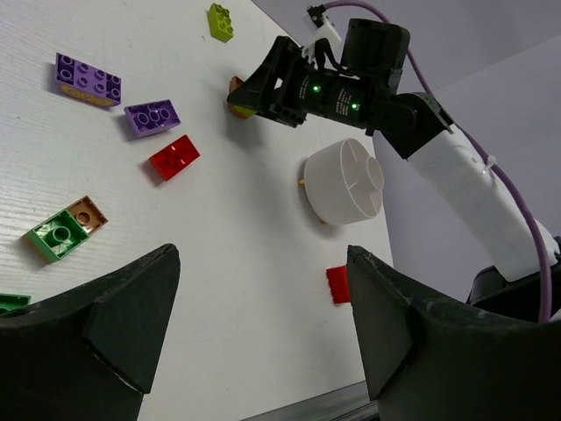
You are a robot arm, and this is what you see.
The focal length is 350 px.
estimated depth of the surface at (521, 18): 29in
Distance (the surface at (222, 139), the surface at (86, 133)): 8in
nearer of the surface at (297, 77) and the surface at (18, 77): the surface at (18, 77)
sensor-to-surface at (222, 139) distance: 20in
spatial distance the surface at (472, 324) to the surface at (297, 77): 17in
distant one of the surface at (472, 324), the surface at (86, 133): the surface at (86, 133)
distance from the surface at (521, 18) to the surface at (18, 77): 36in
the surface at (546, 284) camera distance: 13in
